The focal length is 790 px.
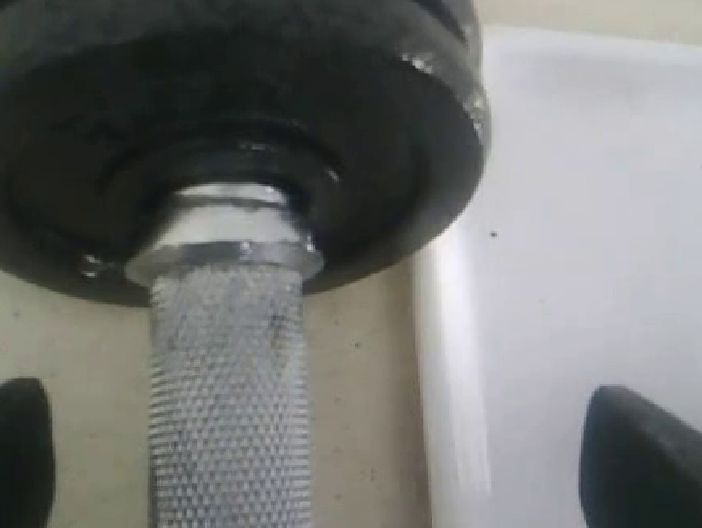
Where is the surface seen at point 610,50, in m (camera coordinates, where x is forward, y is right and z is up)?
(0.209, 0.068, 0.055)

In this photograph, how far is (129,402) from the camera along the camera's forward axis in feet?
0.50

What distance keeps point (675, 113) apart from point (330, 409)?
0.394 feet

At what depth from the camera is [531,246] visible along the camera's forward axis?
0.19 m

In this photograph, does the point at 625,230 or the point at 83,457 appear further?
the point at 625,230

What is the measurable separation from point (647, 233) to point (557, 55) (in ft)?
0.17

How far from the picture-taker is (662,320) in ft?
0.61

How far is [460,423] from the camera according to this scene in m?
0.17

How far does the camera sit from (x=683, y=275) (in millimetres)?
192

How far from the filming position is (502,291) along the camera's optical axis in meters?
0.18

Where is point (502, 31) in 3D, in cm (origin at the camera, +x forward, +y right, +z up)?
(20.3, 3.8, 5.9)

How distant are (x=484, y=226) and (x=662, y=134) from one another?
5.8 cm

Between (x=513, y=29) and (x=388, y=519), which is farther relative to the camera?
(x=513, y=29)

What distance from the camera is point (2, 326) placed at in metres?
0.15

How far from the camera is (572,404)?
0.18m

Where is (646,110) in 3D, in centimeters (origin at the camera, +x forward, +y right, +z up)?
(20.6, 7.6, 3.9)

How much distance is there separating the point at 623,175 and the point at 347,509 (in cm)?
10.6

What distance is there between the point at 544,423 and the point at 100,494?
0.302 feet

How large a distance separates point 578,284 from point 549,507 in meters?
0.05

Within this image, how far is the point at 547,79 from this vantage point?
20.2 centimetres

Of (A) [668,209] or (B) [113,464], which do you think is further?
(A) [668,209]
